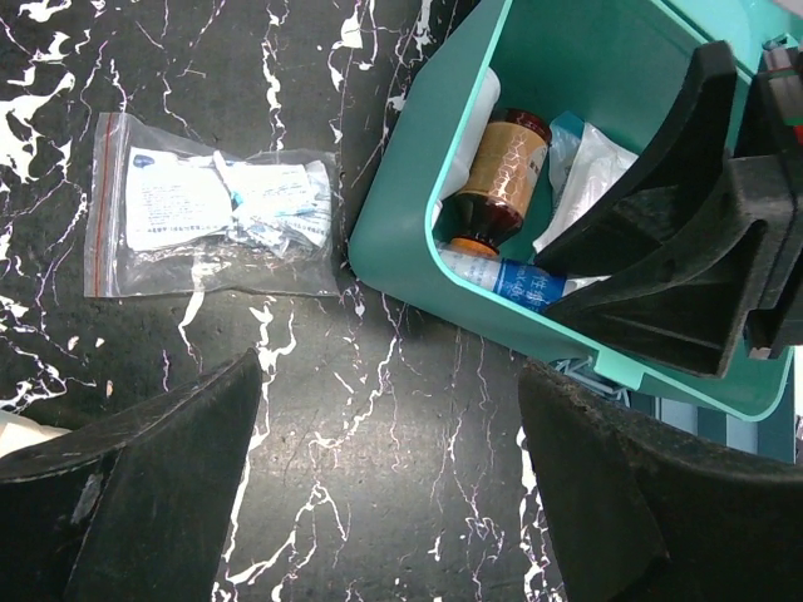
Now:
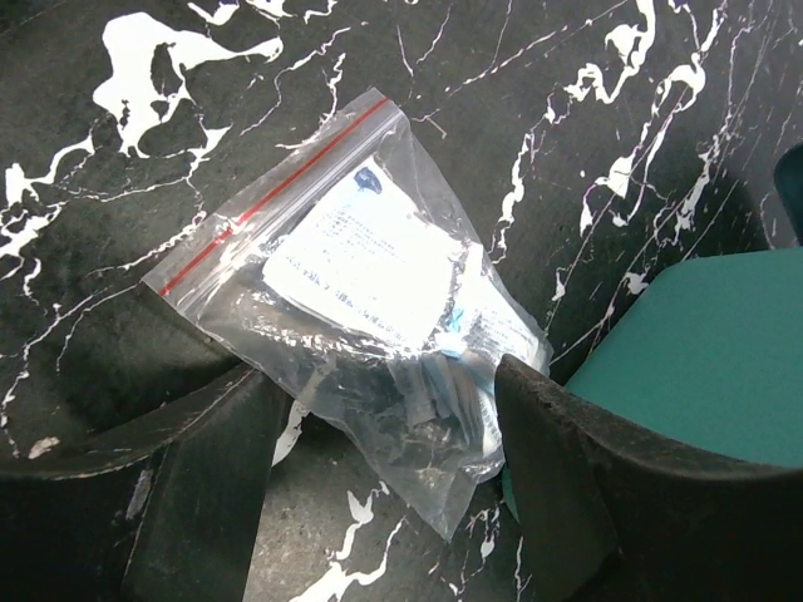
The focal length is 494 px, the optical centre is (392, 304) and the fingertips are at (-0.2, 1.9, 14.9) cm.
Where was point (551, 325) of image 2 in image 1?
[342, 160]
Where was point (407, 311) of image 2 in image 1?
[209, 210]
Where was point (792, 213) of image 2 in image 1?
out of view
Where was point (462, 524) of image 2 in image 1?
[335, 301]
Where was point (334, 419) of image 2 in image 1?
[220, 285]
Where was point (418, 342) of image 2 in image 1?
[229, 220]
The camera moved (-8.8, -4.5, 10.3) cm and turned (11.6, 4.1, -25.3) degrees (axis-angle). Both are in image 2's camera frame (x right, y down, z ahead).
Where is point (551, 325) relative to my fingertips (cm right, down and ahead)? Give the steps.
Same point in image 1: (342, 160)
Lens distortion: small
Without the rotation = (342, 160) rotated by (-11.6, -4.1, 25.3) degrees = (353, 246)
Shift in x = 353 − 551 = -198 px
Pixels from centre = 353 − 392 = -39 px
Depth = (focal length × move right − pixels from centre × move ahead) ÷ shift = (494 × (-8.8) − (-39) × 10.3) ÷ (-198) = (-4347.2 − (-401.7)) ÷ (-198) = -3945.5 ÷ (-198) = 19.9 cm
Right of the camera = (x − centre x) × depth ÷ focal length = (551 − 392) × 19.9 ÷ 494 = 6.4 cm
Down from the camera = (y − centre y) × depth ÷ focal length = (325 − 304) × 19.9 ÷ 494 = 0.8 cm
From the fingertips = (right, down, depth) − fingertips = (6.4, 0.8, 19.9) − (-0.2, 1.9, 14.9) = (6.6, -1.1, 5.0) cm
Would the fingertips close on that exact spot? no
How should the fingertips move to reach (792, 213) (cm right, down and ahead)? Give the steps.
Same point in image 1: out of view, so can't triangulate
Depth ≈ 25.6 cm
Right of the camera ≈ 21.1 cm
Down from the camera ≈ -4.8 cm
From the fingertips = (right, down, depth) − fingertips = (21.1, -4.8, 25.6) − (-0.2, 1.9, 14.9) = (21.3, -6.7, 10.7) cm
Would the fingertips close on that exact spot? no
